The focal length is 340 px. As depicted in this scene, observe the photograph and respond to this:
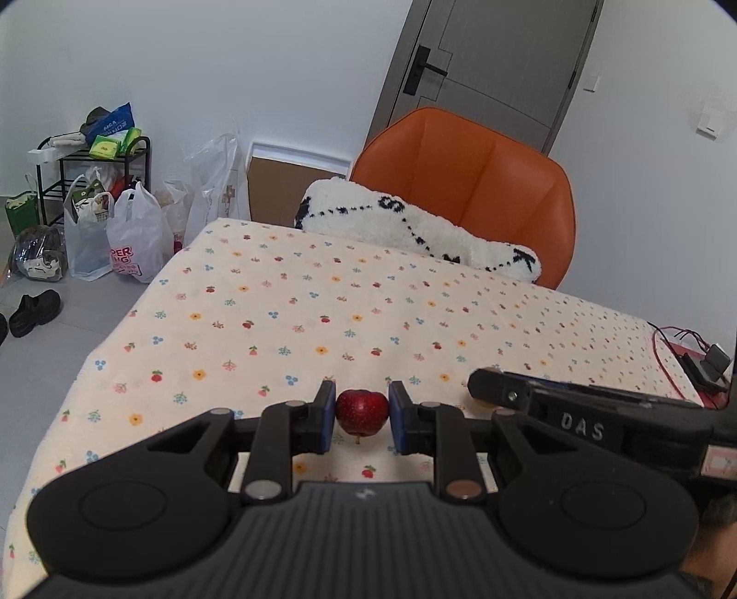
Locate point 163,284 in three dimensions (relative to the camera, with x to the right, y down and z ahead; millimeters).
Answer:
(-148, -17, 222)

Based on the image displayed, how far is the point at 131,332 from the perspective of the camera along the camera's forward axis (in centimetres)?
17.9

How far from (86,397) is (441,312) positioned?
276 mm

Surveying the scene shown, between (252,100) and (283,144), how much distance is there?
0.252 metres

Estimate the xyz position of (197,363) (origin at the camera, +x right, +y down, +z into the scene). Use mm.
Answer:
(-97, 33, 183)

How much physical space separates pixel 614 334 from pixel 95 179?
5.788ft

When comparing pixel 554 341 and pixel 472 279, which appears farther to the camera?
pixel 472 279

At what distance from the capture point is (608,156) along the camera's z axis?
3.398ft

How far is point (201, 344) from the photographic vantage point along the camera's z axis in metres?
0.194

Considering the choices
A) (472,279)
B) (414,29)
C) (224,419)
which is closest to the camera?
(224,419)

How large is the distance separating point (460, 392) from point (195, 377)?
171mm

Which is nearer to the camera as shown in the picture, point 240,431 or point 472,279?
point 240,431

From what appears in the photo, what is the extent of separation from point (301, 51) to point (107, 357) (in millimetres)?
1433

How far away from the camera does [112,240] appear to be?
3.227 ft

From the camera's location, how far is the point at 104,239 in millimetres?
1046

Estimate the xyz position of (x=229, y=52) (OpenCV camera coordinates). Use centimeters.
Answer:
(-55.7, -106.0, 105.1)

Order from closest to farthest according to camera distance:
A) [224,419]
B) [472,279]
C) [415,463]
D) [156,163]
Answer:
1. [224,419]
2. [415,463]
3. [472,279]
4. [156,163]

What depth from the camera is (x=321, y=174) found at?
137.8 centimetres

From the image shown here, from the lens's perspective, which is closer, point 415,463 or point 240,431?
point 240,431

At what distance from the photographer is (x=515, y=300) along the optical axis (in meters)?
0.361

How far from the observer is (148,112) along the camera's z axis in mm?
1138

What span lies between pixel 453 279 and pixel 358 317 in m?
0.139

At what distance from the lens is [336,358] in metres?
0.220
